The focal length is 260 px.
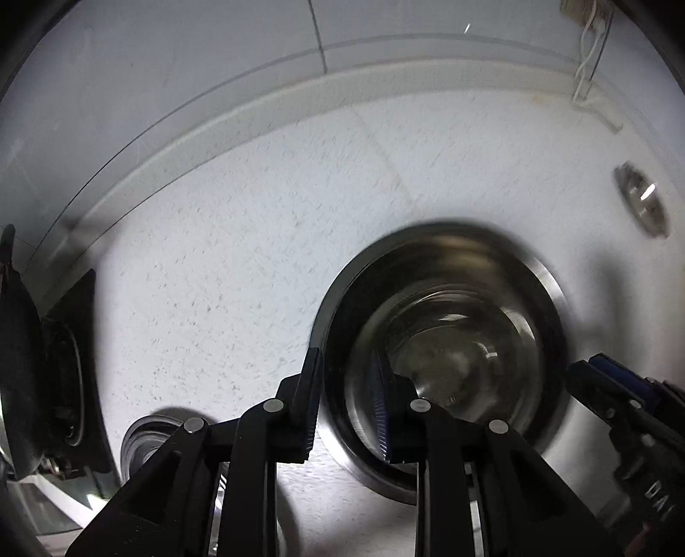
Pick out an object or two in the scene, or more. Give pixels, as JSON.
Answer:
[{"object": "pale tiled wall", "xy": [171, 64]}]

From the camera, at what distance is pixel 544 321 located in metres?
0.15

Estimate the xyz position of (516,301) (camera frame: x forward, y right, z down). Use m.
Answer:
(0.166, 0.130, 0.008)

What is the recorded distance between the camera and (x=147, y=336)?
23.5 centimetres

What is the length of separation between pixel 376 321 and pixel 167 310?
8.81 inches

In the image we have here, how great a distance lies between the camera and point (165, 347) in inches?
9.06

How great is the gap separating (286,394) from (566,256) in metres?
0.32

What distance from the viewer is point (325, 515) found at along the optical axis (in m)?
0.17

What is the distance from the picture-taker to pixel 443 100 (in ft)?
0.97

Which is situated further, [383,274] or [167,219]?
[167,219]

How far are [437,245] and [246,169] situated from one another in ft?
0.80

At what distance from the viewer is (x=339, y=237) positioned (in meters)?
0.24

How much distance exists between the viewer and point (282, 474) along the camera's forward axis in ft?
0.61

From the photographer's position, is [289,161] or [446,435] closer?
[446,435]

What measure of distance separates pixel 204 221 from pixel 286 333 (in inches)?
6.57

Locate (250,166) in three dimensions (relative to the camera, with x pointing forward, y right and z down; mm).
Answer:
(284, -112, -152)

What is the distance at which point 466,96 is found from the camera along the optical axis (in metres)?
0.30

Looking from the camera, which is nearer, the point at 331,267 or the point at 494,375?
the point at 494,375
